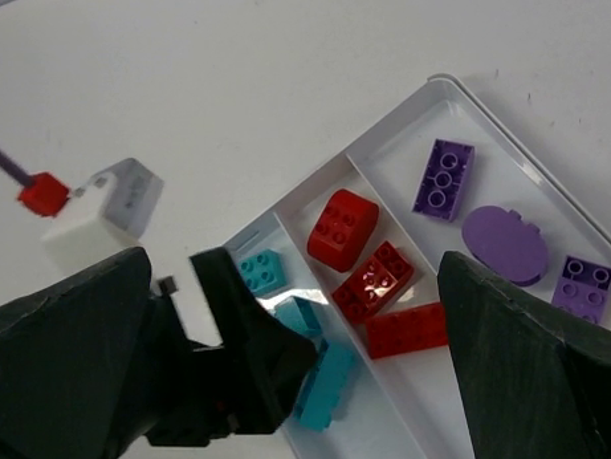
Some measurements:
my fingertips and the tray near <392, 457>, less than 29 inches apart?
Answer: yes
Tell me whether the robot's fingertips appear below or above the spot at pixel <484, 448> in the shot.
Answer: above
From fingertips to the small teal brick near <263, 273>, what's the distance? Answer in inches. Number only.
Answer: 11.8
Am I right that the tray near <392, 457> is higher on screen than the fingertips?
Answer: no
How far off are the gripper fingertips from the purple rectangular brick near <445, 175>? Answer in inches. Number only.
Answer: 11.4
